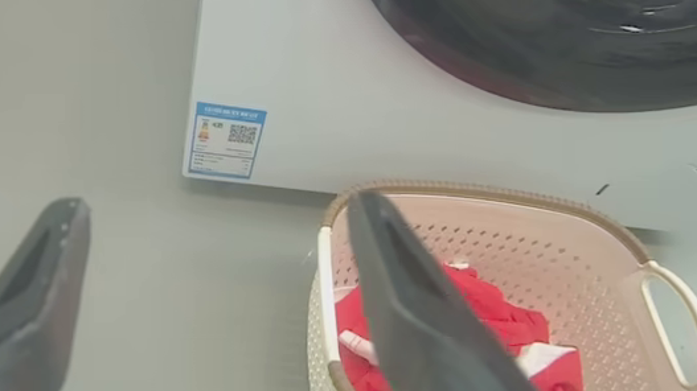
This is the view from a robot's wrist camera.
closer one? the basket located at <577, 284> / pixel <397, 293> Pixel <397, 293> is in front.
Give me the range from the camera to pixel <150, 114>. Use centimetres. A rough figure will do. 76 cm, roughly.
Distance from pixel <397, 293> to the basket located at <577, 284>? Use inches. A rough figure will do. They're about 25 in apart.
